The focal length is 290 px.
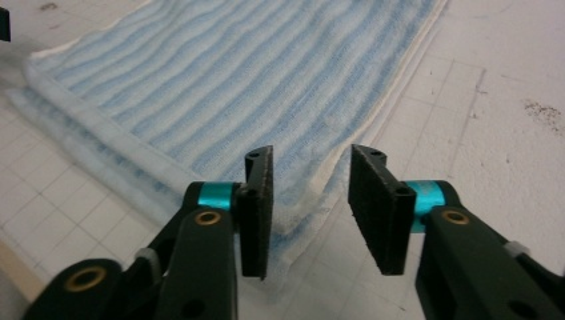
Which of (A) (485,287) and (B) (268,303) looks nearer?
(A) (485,287)

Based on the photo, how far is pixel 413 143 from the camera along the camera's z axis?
0.535 feet

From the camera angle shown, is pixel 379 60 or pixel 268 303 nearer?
pixel 268 303

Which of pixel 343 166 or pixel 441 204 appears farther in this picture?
pixel 343 166

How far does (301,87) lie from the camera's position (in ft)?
0.65

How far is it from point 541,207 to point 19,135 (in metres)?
0.31

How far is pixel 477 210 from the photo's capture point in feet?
0.45

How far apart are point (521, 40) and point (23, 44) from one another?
0.42 meters

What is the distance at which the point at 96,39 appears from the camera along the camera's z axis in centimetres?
26.4

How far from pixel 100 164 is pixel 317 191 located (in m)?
0.13

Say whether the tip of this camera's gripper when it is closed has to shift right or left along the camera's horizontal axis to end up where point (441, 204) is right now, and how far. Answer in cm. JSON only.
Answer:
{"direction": "right", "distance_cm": 2.9}

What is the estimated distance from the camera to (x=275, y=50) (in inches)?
8.90

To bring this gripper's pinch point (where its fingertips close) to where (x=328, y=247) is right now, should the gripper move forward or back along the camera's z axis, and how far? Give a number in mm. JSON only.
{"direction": "forward", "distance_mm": 22}

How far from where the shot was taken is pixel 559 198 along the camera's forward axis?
0.14 m

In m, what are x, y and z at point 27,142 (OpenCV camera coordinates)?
(-0.173, -0.012, 0.195)

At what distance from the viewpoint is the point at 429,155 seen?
0.16 m

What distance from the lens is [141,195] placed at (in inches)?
6.33

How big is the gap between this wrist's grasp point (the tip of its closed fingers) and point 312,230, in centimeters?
3.8

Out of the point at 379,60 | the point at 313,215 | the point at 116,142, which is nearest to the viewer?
the point at 313,215

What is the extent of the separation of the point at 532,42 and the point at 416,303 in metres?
0.20

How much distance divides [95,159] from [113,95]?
5.8 cm

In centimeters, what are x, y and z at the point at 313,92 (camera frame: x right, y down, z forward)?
(2.1, -4.4, 19.3)

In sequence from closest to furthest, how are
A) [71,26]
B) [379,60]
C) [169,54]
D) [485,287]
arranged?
[485,287], [379,60], [169,54], [71,26]

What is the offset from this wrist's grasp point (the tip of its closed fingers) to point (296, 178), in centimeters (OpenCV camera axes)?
(-0.1, 0.3, 4.4)

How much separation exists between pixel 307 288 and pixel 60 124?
0.655ft

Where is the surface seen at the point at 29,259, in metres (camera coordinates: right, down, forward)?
(-0.127, 0.050, 0.145)

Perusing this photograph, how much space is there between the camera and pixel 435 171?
0.497ft
